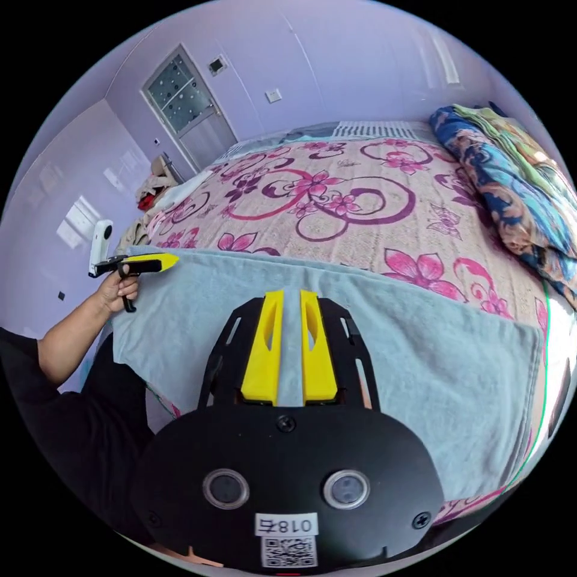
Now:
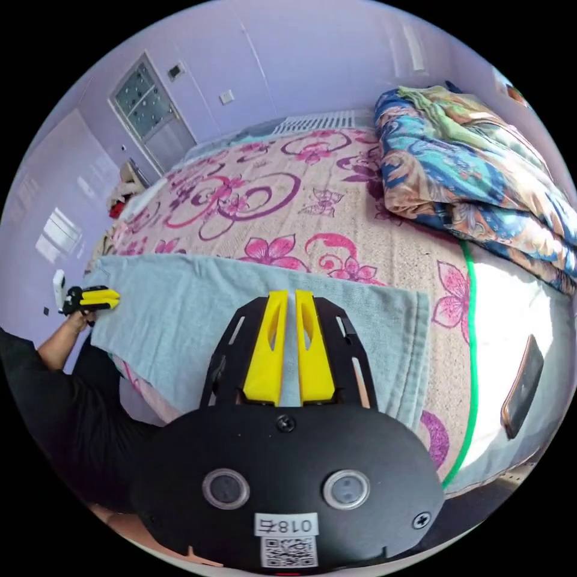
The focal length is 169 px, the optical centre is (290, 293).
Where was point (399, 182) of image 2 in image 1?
[517, 222]
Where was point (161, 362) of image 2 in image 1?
hidden
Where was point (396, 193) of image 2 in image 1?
[515, 232]
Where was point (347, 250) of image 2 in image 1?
[486, 280]
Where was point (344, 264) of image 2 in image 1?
[488, 295]
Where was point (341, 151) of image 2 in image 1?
[431, 166]
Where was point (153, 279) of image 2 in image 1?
[222, 284]
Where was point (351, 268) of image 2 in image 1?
[494, 300]
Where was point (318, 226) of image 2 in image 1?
[455, 248]
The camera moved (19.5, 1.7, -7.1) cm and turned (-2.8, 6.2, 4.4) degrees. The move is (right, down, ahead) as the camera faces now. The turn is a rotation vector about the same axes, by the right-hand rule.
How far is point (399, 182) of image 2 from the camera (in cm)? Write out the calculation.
Match in image 1: (517, 222)
Lens distortion: too large to triangulate
Depth by eye ≈ 19.8 cm
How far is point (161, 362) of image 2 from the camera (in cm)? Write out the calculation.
Match in image 1: hidden, so can't triangulate
Depth by eye ≈ 23.6 cm
